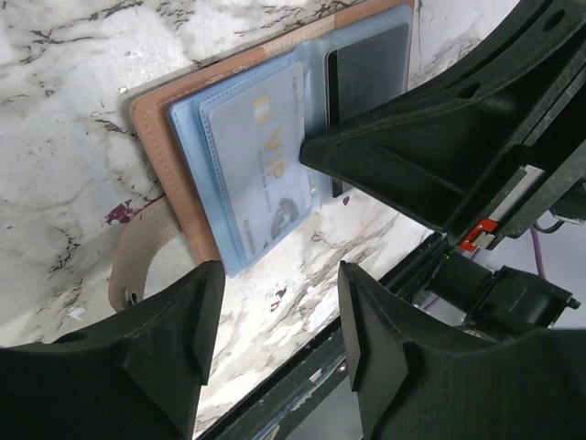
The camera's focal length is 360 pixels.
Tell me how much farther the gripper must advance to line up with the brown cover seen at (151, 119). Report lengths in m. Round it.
around 0.03 m
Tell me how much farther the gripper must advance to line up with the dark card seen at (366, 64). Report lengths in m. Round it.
around 0.09 m
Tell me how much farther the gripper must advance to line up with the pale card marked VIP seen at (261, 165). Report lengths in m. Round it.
around 0.04 m
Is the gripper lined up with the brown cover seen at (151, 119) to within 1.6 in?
no
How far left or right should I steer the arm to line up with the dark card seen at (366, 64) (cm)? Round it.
right by 4 cm
